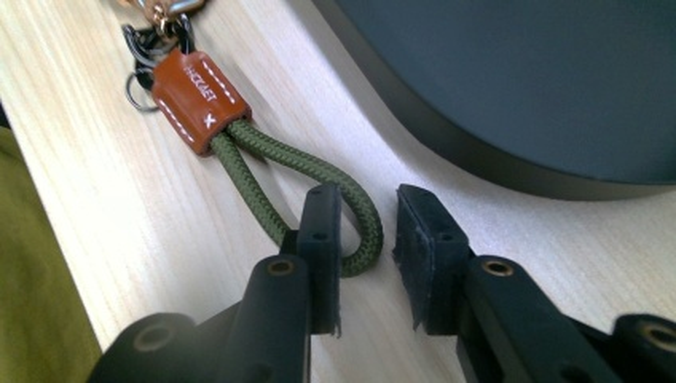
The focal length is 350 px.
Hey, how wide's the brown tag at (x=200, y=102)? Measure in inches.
1.0

